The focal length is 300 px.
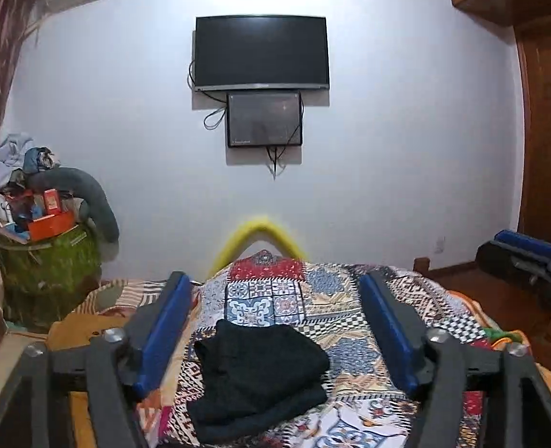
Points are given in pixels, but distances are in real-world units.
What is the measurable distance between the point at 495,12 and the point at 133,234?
302.9cm

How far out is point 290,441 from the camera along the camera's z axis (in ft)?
1.282

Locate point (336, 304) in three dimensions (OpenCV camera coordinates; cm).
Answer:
(17.7, 23.6, 82.4)

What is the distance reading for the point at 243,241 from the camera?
5.573 feet

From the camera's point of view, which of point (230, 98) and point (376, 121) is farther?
point (376, 121)

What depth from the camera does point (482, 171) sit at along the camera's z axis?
182.1 centimetres

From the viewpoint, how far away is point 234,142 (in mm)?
1502

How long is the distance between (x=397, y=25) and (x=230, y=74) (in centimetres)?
114.3

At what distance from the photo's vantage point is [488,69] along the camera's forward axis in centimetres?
161.4

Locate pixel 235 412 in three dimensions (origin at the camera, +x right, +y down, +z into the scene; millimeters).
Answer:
(-72, 346, 458)

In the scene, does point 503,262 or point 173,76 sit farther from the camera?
point 173,76

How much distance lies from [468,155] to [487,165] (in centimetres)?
25.0

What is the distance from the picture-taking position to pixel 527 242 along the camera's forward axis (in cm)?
14.4

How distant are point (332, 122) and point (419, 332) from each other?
1.649 metres

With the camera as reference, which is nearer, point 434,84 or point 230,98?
point 230,98

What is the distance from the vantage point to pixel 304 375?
19.81 inches

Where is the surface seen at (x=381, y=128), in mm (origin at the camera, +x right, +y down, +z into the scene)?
(641, -568, 1641)

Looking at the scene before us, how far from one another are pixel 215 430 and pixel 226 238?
4.321ft

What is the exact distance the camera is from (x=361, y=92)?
1.571 meters

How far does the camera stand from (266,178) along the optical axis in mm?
1643

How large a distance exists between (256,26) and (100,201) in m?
1.289
